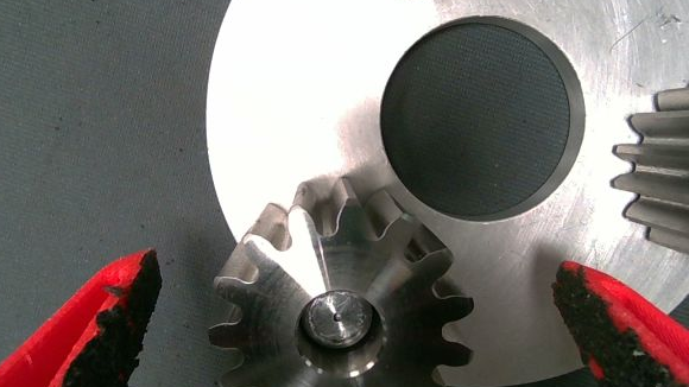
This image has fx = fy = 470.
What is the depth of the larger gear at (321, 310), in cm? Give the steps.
Actual size ≈ 4.4 cm
Endpoints: (234, 310), (471, 310)
Size in the image = 471 - 234 = 237 px
Depth = focal length * actual size / size in the image = 470 * 4.4 / 237 = 8.7 cm
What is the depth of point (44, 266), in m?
0.128
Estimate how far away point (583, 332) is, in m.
0.086
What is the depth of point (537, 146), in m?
0.121
